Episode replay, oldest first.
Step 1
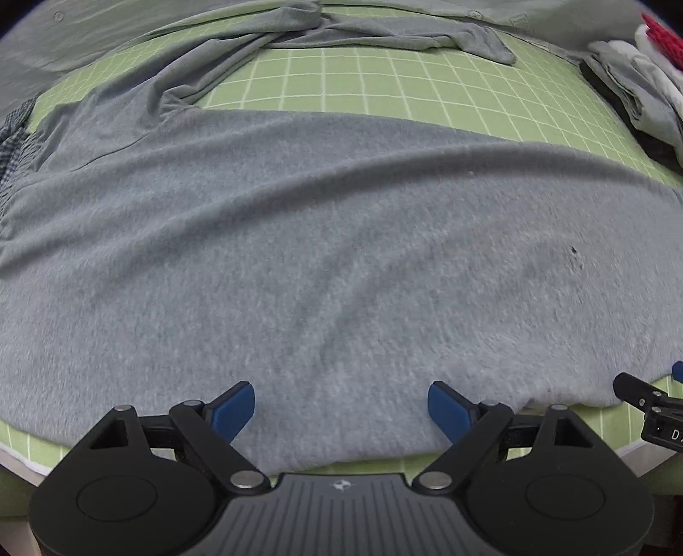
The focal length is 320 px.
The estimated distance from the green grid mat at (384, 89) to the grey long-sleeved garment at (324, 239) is 20.4 cm.
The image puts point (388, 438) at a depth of 15.3 cm.
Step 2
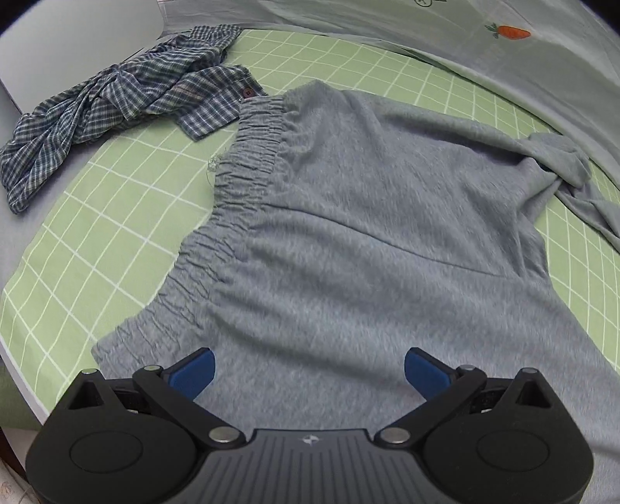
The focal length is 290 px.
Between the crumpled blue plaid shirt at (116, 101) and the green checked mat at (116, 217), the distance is 14.4 cm.
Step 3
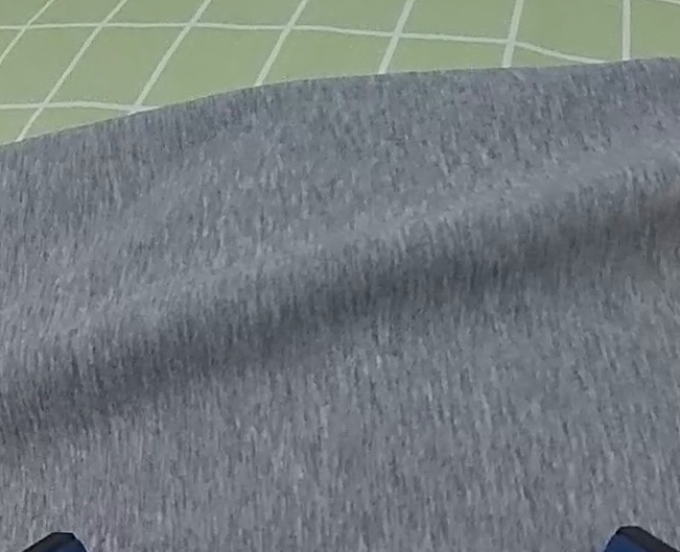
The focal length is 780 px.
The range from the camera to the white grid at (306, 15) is 26.6 cm.
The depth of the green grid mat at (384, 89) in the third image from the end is 26.8 cm.
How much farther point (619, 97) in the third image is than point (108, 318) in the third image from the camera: 3.5 cm.
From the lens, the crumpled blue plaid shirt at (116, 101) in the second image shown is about 22.0 cm away.
